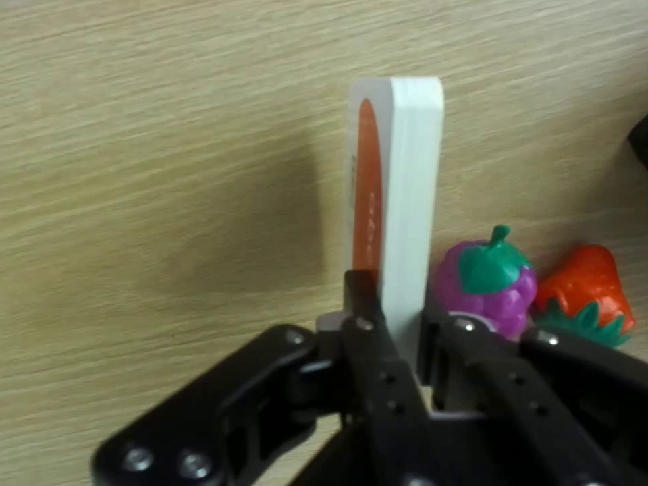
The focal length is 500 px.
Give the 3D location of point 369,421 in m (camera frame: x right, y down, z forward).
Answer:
(0.008, 0.031, 0.086)

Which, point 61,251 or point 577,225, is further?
point 577,225

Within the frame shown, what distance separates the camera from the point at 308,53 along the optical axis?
236mm

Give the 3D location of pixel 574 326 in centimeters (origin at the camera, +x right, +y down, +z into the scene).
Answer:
(11.9, 4.0, 24.1)

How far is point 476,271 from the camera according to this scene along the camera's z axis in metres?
0.231

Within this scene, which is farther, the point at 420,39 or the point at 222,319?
the point at 222,319

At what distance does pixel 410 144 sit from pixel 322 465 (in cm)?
8.4

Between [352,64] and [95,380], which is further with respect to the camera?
[95,380]

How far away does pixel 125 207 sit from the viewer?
0.244m

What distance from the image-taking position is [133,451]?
0.083 meters

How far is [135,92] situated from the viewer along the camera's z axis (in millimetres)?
231

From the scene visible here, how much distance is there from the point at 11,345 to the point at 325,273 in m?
0.172

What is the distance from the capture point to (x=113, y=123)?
234 millimetres

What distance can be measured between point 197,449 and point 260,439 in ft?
0.085

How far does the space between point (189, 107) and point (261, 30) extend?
5.0cm

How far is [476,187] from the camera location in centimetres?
26.1

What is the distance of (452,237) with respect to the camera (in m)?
0.266
